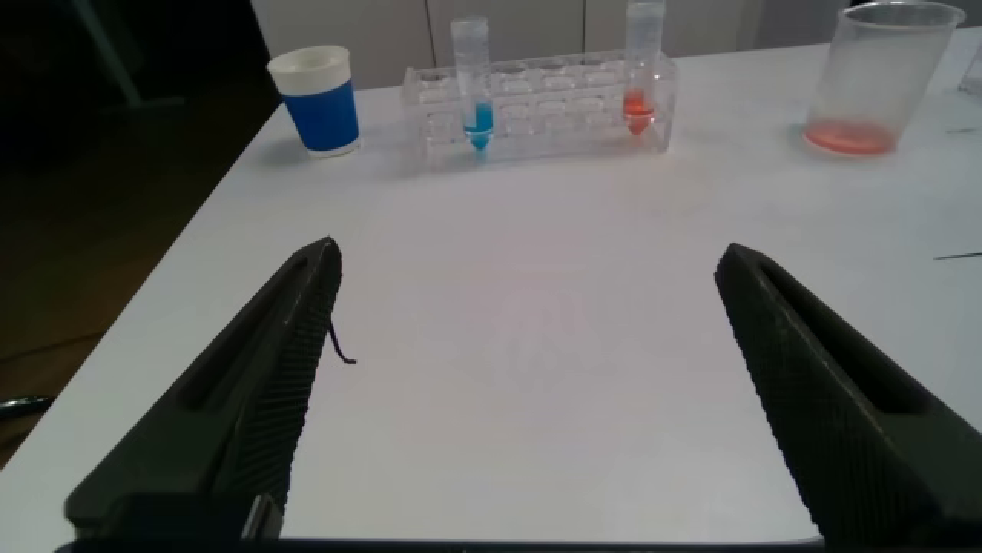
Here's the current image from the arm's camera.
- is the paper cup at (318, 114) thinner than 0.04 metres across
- Nope
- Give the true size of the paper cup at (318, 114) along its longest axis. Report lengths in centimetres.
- 10.5 centimetres
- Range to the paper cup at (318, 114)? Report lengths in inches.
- 18.6 inches
